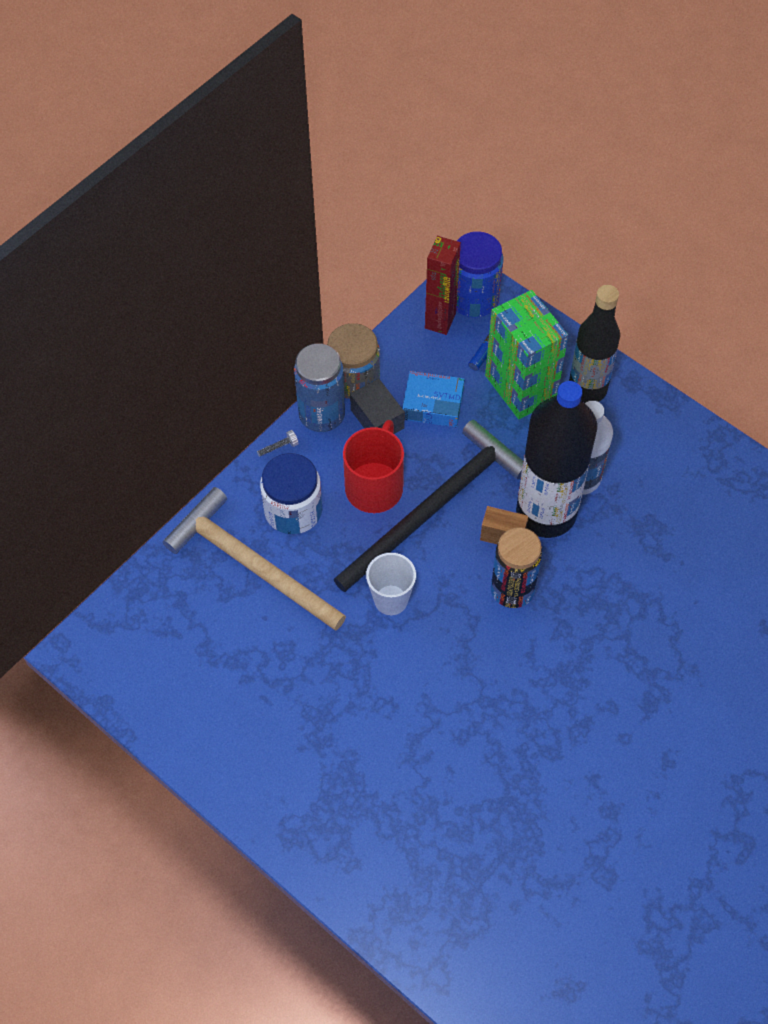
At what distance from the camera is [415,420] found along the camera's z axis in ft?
7.109

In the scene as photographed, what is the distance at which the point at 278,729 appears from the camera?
193.7 centimetres

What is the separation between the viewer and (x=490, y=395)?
219.3 centimetres

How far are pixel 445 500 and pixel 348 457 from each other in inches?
5.98

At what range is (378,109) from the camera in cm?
341.2

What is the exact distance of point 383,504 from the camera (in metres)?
2.077

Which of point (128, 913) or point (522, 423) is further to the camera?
point (128, 913)

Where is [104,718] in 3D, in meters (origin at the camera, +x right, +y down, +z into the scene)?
(-0.374, 0.276, 1.945)

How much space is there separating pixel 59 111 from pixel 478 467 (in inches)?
71.32

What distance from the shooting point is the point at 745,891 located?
1.831 meters

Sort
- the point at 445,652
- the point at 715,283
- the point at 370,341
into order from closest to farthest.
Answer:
the point at 445,652, the point at 370,341, the point at 715,283

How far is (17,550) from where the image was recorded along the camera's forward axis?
98.19 inches

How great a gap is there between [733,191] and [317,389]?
161.4 centimetres

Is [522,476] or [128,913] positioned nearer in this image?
[522,476]

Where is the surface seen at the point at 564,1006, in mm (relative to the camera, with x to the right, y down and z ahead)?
(219, 600, 1765)

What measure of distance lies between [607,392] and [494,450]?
0.213 m

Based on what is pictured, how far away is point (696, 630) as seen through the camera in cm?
200.5
